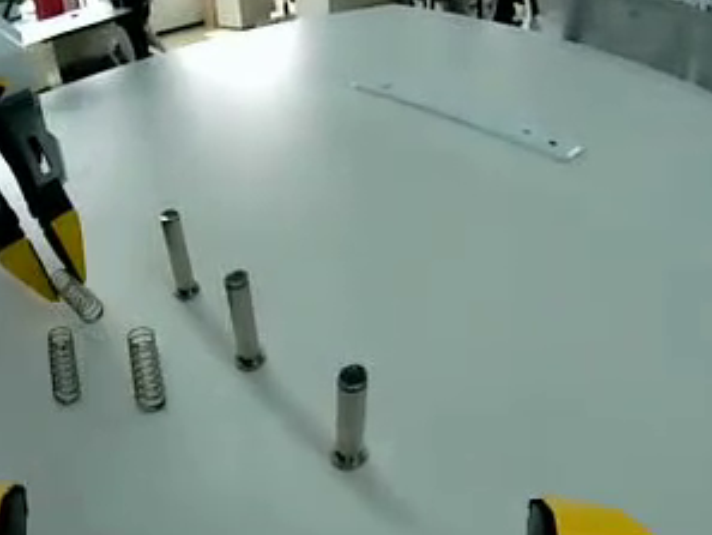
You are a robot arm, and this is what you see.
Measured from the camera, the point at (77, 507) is 19 cm away.
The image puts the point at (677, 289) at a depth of 32 cm.
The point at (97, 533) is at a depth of 18 cm.
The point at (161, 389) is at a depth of 25 cm.
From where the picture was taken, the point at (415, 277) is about 33 cm away.
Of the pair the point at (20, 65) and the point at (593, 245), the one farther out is the point at (593, 245).
